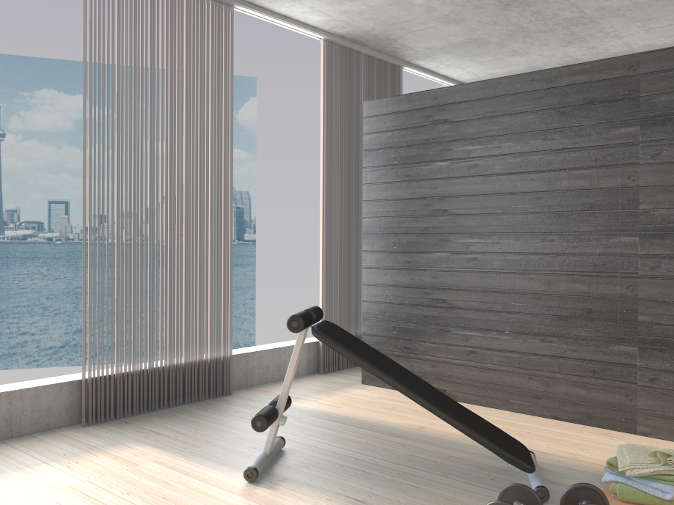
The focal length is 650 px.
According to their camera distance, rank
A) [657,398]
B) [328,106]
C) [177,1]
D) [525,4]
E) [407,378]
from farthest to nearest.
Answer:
[328,106] → [525,4] → [177,1] → [657,398] → [407,378]

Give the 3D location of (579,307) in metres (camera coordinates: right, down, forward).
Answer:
(1.44, 0.33, 3.84)

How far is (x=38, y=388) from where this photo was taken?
3.64 m

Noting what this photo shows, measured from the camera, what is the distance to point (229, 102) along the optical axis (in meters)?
4.59

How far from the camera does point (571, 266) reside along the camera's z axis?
12.7 feet

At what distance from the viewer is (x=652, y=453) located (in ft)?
8.96

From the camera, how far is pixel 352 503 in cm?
267

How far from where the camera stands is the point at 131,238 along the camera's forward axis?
3967mm

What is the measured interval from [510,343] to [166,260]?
2.26 meters

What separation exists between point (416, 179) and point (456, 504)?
2.48 metres

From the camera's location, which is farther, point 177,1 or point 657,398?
point 177,1

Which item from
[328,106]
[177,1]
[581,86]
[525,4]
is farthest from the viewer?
[328,106]

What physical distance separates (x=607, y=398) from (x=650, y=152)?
55.7 inches

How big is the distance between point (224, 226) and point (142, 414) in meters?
1.35

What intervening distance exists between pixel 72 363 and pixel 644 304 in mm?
31766

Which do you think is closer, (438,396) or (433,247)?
(438,396)

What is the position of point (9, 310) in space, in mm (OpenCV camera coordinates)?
(-15271, 2706, 30537)

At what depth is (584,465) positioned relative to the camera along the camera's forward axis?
3129 mm

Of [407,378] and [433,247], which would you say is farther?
[433,247]

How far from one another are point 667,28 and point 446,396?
376 centimetres

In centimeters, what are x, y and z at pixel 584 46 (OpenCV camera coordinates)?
(212, -176, 553)

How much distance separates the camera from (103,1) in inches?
150

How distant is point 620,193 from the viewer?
369 cm
